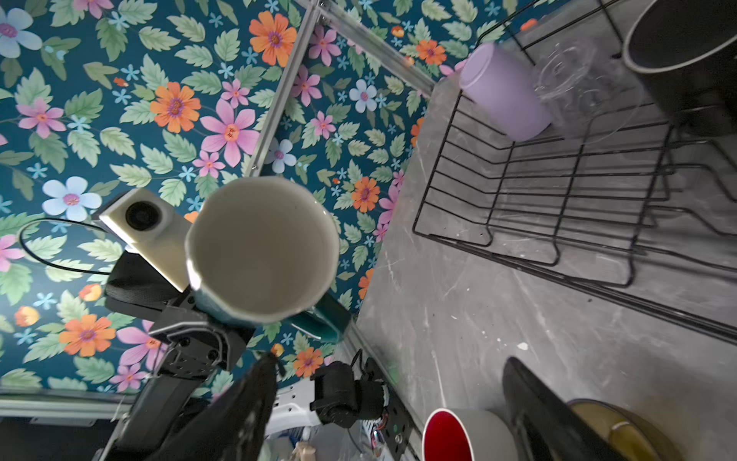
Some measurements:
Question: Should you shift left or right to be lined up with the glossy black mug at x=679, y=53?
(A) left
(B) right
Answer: B

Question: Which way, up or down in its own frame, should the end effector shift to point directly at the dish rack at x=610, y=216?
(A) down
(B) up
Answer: A

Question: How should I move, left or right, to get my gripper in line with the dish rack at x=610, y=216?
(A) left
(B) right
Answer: B

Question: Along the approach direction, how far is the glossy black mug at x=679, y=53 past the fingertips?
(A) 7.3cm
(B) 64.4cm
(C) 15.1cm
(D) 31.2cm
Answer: C

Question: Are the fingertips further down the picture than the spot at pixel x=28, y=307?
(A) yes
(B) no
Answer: A

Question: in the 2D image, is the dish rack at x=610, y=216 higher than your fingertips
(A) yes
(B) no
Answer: A

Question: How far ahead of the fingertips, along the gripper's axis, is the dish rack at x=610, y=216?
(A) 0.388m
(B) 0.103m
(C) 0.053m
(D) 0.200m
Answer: D

